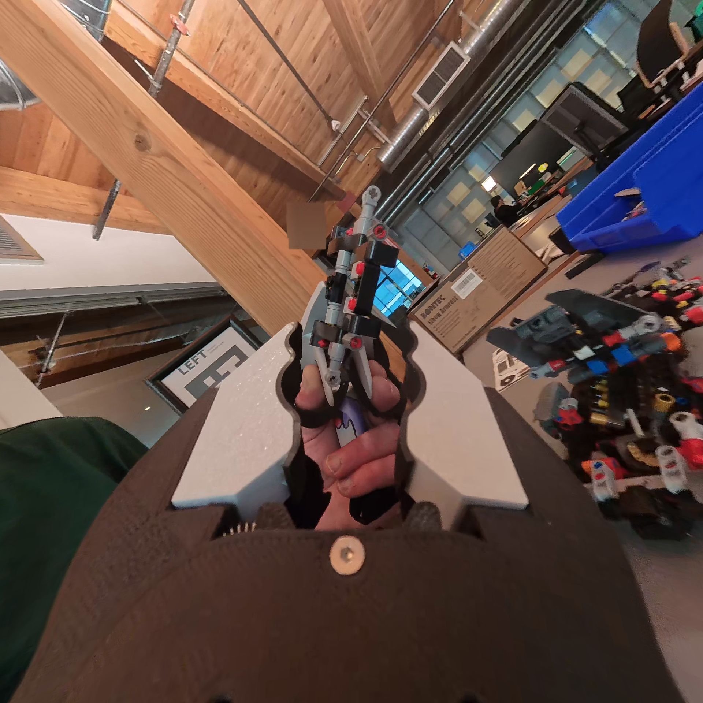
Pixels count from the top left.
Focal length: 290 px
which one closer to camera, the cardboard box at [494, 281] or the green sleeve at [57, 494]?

green sleeve

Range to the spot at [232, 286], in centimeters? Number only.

73.9

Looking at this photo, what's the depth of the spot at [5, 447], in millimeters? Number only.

292

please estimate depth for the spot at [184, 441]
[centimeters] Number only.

7.3

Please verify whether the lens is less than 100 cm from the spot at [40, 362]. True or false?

False

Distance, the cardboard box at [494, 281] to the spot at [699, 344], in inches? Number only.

21.6

